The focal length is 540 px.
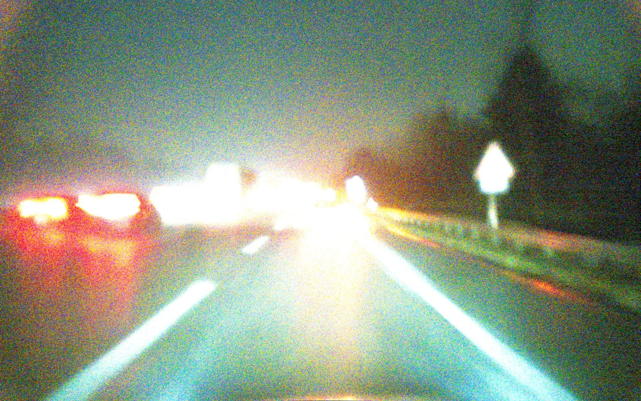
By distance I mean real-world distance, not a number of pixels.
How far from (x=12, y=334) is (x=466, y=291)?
6501 mm

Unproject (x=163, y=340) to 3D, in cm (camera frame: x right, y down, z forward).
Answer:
(-174, 147, 580)

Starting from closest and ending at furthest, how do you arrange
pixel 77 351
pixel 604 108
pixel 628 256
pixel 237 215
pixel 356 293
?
1. pixel 77 351
2. pixel 356 293
3. pixel 628 256
4. pixel 604 108
5. pixel 237 215

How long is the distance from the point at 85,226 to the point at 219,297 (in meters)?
12.2

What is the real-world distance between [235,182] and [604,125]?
3080 cm

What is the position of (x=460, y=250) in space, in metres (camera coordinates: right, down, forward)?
(4.45, 1.69, 17.80)

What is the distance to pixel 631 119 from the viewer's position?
2254 cm

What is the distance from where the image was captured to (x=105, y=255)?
13.9 m

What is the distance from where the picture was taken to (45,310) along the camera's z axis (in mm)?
7307

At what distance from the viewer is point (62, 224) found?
18320 mm

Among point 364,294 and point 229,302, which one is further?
point 364,294

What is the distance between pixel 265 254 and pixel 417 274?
5.43 metres

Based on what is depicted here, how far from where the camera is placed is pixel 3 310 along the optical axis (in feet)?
23.6

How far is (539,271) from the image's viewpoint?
38.2ft

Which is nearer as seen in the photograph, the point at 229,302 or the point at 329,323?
the point at 329,323

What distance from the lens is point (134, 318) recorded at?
6.81m

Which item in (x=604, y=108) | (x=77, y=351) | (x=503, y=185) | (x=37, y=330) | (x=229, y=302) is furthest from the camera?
(x=604, y=108)

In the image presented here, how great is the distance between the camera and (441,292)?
9.01 metres

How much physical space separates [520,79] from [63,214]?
17637 millimetres

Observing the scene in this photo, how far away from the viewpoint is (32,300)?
8.03m

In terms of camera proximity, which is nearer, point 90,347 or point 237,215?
point 90,347

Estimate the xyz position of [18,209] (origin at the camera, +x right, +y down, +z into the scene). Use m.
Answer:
(-11.42, 0.44, 20.05)

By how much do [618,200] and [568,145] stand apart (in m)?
2.57
